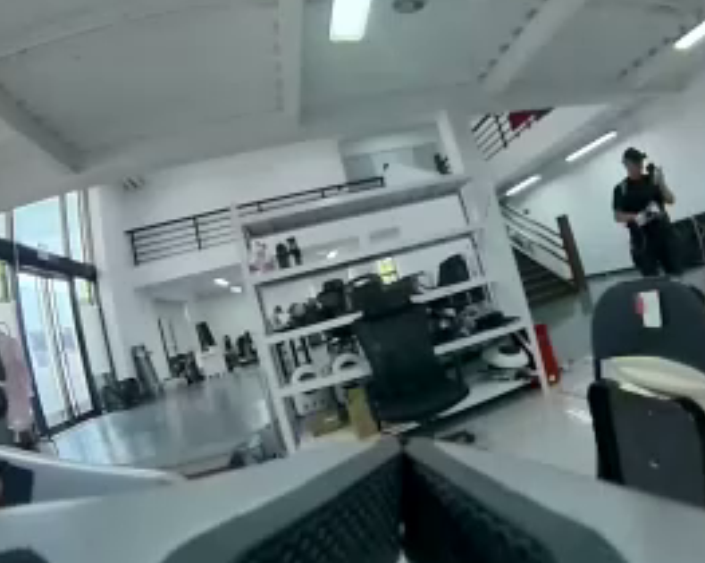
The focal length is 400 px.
What depth does the camera see the surface at column 524, row 430 at? Give it in metres.
I'd say 2.40 meters.
whats closer to the camera the chair seen at column 671, row 398 or the surface at column 392, row 315
Pretty sure it's the chair seen at column 671, row 398.
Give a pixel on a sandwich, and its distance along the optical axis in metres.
I don't see a sandwich.
